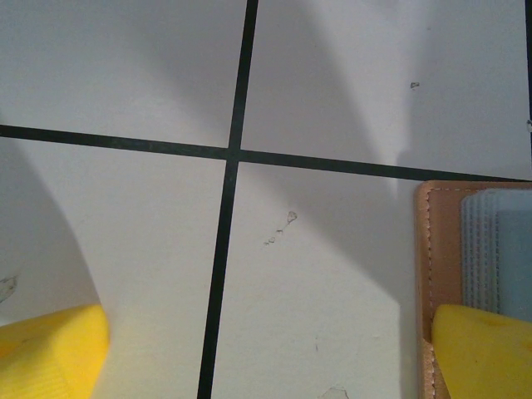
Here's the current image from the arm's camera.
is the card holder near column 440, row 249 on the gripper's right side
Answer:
Yes.
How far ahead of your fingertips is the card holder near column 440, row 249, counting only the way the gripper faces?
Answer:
1.1 centimeters.
